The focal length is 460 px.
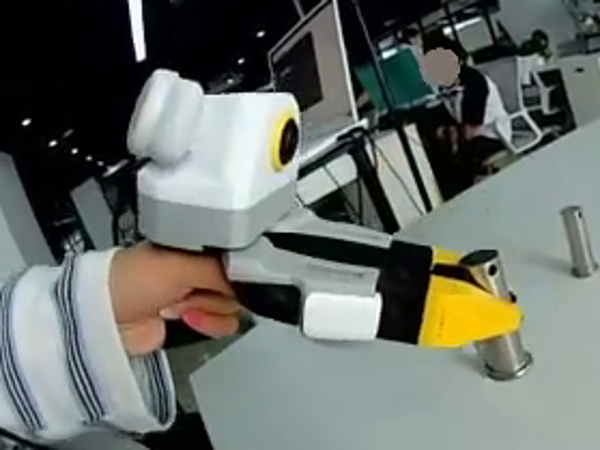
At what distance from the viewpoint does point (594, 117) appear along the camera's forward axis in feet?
9.591

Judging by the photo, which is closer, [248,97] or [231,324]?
[248,97]

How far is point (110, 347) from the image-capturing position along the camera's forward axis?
21.1 cm

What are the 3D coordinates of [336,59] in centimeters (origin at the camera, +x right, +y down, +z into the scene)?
(4.6, -29.1, 77.3)

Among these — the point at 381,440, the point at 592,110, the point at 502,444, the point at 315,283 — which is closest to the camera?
the point at 315,283

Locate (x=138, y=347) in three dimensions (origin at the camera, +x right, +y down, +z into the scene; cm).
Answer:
(-8.9, 5.8, 22.3)

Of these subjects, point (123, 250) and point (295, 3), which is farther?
point (295, 3)

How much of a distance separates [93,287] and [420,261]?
16.7 centimetres

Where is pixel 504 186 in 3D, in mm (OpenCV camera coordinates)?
(333, -70, 698)

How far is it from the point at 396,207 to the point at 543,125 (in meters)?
2.012

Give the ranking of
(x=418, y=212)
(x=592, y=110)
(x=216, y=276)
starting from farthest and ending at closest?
(x=592, y=110)
(x=418, y=212)
(x=216, y=276)

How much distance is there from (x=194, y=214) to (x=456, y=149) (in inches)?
98.00

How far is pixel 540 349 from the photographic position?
0.961ft

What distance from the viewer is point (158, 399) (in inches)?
9.41

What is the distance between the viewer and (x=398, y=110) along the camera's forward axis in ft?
6.573

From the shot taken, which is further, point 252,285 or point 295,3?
point 295,3

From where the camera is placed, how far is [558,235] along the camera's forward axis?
1.468 feet

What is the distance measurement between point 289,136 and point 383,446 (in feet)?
0.717

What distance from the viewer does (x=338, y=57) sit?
0.760 meters

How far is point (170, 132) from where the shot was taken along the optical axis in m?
0.185

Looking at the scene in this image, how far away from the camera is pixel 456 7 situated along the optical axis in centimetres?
574.5

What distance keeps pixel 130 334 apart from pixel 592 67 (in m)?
3.640

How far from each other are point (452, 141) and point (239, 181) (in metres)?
2.498
